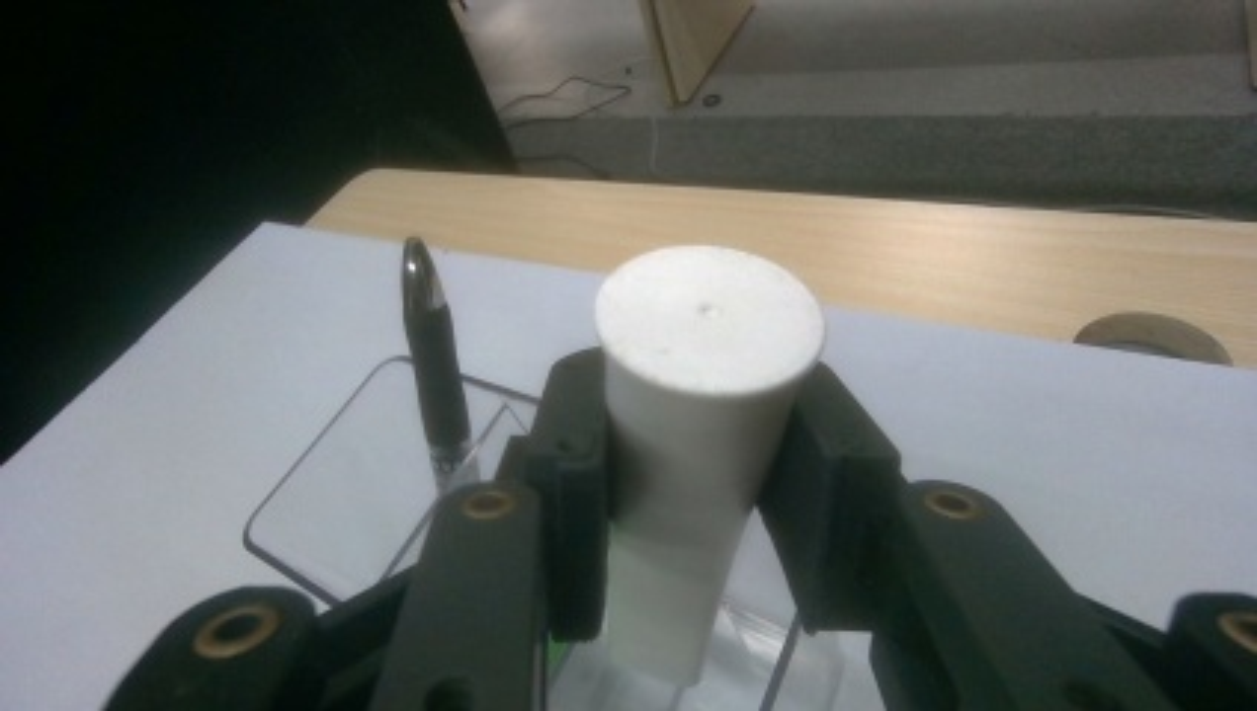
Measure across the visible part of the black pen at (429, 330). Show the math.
True span ≈ 5.8 cm
Endpoints: (412, 238), (455, 468)
Span in the image = sqrt((455 - 412)^2 + (468 - 238)^2) = 234 px
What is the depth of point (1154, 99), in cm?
128.5
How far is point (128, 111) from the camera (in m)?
0.891
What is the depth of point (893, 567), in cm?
7.0
